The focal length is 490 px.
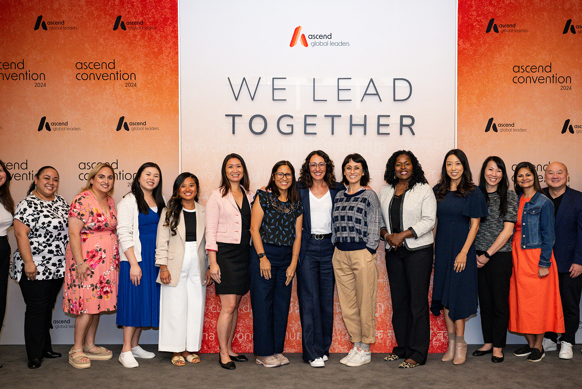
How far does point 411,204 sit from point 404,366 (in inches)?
54.1

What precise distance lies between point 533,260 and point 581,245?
1.57 ft

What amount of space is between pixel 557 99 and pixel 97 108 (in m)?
4.62

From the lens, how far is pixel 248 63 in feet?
15.9

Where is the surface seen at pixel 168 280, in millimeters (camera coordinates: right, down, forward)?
(-1019, 727, 4173)

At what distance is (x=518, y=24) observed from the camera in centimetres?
472

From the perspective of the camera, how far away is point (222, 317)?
4254 mm

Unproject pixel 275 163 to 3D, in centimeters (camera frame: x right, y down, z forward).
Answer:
(-15, -31, 482)

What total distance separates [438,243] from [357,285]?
800mm

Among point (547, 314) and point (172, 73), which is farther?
point (172, 73)

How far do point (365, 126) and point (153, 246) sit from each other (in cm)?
227

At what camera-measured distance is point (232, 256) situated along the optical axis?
13.7ft

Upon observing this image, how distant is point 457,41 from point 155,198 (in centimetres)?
326

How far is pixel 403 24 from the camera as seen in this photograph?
4711 mm

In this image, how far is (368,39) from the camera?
475 centimetres

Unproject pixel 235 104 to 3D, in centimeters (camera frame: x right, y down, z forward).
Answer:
(-54, -88, 484)

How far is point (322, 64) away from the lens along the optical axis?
4.79 meters

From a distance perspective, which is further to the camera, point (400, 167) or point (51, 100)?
point (51, 100)

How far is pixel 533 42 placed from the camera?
15.5ft

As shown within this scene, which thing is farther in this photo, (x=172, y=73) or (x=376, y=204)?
(x=172, y=73)

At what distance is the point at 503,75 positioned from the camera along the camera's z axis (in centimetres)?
473
